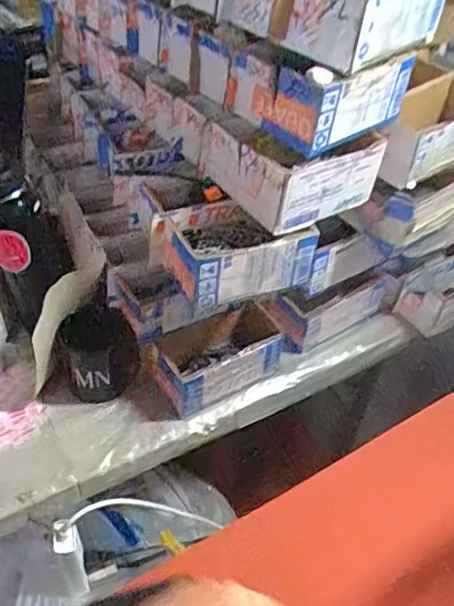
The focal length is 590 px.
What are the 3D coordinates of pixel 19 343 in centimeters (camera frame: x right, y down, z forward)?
(-28.2, 5.5, 79.7)

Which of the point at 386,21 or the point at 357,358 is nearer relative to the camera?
the point at 386,21

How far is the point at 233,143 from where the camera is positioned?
2.114ft

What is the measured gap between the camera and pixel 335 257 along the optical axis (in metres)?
0.789

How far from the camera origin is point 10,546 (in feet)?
2.574

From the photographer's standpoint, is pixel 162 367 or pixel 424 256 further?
pixel 424 256

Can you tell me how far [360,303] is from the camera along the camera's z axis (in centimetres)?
85.7

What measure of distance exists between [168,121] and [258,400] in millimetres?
379

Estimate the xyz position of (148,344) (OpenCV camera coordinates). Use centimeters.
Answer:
(-10.1, 5.3, 75.2)

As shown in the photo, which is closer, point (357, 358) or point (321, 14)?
point (321, 14)

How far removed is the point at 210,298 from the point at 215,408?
18.6 cm

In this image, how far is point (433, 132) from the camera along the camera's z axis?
676 mm

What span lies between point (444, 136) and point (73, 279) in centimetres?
46.4

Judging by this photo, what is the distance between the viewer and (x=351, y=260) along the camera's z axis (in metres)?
0.804

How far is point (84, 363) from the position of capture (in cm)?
73.1

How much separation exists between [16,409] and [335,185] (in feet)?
1.559

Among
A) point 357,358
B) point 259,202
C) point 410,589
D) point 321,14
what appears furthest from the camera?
point 357,358

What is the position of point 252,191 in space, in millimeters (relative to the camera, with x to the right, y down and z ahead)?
(27, -120, 635)

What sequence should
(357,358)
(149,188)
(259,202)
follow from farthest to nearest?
(357,358)
(149,188)
(259,202)

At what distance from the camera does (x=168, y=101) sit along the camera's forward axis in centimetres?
68.8

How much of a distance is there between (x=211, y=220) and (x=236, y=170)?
0.064 metres

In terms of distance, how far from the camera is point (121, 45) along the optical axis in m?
0.794

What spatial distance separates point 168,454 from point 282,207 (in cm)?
33.7
